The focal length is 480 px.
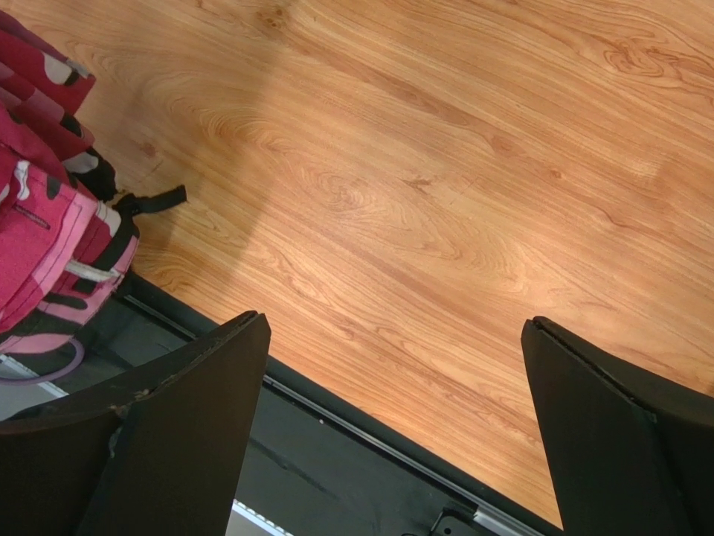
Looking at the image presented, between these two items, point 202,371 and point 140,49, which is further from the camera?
point 140,49

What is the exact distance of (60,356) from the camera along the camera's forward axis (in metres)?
0.524

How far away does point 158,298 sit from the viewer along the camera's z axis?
0.491 m

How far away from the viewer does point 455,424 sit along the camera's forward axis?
417 mm

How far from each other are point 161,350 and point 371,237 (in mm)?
243

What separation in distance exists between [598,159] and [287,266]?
28.0 cm

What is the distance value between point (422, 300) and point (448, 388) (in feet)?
0.264

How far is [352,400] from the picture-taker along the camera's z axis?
1.447ft

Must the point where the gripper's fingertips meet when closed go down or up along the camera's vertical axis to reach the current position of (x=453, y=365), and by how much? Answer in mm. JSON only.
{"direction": "down", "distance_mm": 69}

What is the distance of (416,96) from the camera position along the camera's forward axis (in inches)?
15.73

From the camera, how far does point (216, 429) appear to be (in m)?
0.111

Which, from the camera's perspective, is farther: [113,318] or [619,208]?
[113,318]

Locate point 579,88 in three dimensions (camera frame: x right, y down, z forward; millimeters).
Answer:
(176, -141, 363)

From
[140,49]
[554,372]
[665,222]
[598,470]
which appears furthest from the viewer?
[140,49]

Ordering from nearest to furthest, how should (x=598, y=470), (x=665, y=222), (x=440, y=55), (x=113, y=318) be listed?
(x=598, y=470) → (x=665, y=222) → (x=440, y=55) → (x=113, y=318)

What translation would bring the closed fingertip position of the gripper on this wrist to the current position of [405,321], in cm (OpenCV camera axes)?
(3.2, 3.1, 27.1)

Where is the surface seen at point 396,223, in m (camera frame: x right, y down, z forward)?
(0.036, -0.038, 0.414)

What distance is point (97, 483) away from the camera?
7.0 centimetres

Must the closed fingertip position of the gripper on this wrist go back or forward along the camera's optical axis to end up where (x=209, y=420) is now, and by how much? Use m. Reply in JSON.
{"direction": "back", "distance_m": 0.041}

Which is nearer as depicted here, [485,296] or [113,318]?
[485,296]

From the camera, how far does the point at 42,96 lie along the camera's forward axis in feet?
1.109

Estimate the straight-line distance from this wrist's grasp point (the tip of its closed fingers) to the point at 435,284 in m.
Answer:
0.267

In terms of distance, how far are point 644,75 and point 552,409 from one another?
0.342 meters

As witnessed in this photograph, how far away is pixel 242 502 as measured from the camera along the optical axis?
1.574 ft

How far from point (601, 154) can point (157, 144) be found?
0.399 metres

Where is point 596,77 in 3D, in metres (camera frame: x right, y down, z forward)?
(0.188, -0.149, 0.359)

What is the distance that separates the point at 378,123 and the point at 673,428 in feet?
1.237
